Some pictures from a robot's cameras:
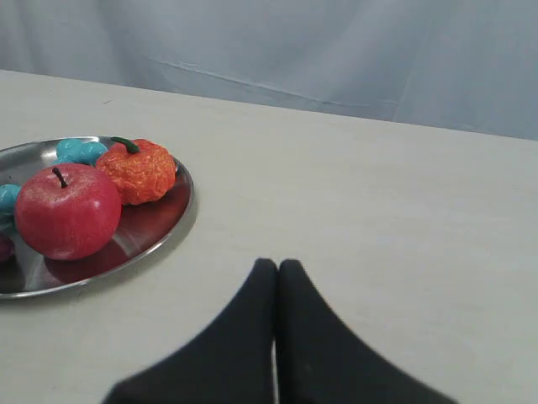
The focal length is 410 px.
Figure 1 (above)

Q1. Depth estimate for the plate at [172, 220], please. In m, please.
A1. 0.415 meters.

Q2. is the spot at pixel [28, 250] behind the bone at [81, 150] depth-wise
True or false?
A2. False.

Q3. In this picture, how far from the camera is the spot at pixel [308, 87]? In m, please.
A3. 1.019 meters.

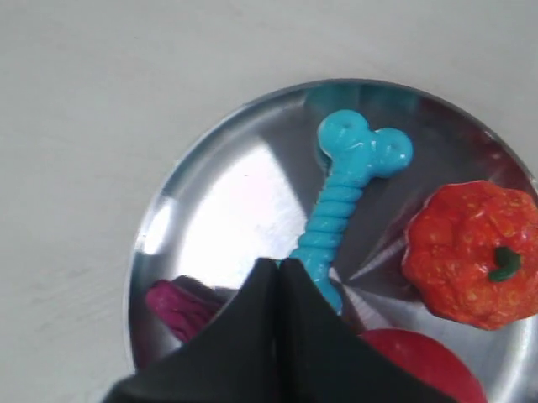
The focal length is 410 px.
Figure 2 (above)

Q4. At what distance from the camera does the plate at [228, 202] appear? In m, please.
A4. 0.266 meters.

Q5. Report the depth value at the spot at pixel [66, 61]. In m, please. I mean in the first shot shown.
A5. 1.063 meters.

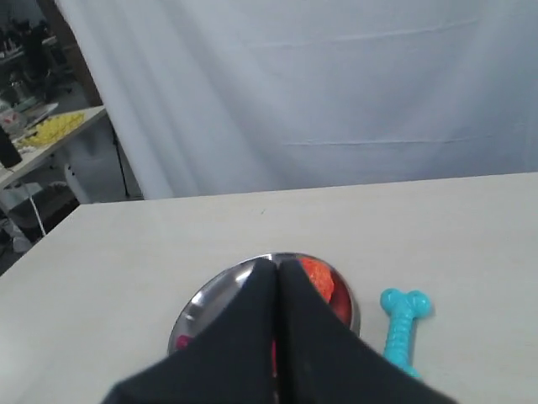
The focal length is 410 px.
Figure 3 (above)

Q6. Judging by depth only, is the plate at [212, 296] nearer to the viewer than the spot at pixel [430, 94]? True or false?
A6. True.

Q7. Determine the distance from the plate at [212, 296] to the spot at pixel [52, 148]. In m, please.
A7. 1.841 meters.

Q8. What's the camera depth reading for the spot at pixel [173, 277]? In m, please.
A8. 0.742 meters.

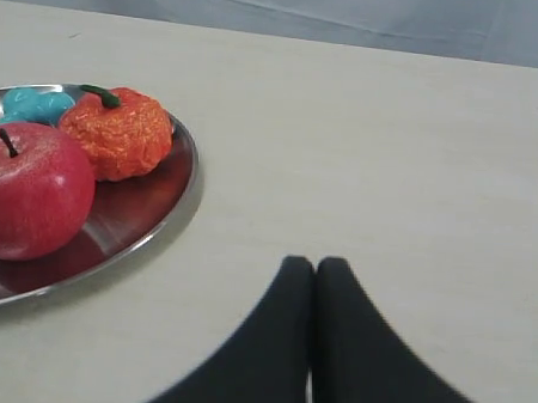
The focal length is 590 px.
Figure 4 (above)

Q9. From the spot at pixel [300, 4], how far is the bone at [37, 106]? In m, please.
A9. 0.627 meters.

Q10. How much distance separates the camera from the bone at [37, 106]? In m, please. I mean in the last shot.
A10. 0.485 meters.

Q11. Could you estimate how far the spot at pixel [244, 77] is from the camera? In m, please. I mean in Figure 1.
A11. 1.030 meters.

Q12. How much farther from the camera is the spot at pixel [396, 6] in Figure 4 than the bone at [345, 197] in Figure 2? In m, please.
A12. 0.722 meters.

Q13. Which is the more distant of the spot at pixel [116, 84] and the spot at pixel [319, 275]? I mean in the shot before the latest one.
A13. The spot at pixel [116, 84].

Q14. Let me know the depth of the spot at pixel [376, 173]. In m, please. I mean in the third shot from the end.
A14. 0.254 meters.

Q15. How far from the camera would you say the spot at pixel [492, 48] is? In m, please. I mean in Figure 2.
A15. 0.289 meters.

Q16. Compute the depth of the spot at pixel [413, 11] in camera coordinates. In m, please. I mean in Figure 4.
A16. 0.967 meters.

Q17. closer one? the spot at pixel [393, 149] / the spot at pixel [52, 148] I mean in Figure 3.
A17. The spot at pixel [393, 149].

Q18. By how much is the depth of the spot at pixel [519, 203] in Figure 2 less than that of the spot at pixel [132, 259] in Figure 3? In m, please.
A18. 0.619 meters.

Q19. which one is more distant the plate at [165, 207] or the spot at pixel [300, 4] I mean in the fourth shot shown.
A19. The spot at pixel [300, 4].

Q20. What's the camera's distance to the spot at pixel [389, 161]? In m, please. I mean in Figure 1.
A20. 0.556 meters.

